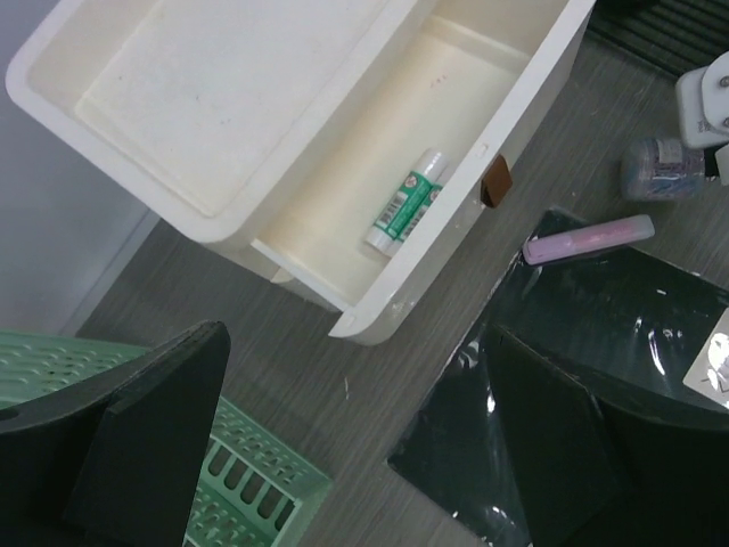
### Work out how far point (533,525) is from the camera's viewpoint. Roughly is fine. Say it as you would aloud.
eleven centimetres

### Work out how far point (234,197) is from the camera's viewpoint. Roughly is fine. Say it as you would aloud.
twenty-six centimetres

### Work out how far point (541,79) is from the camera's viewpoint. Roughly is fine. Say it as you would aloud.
twenty-six centimetres

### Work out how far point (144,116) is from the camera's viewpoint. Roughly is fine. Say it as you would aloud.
thirty centimetres

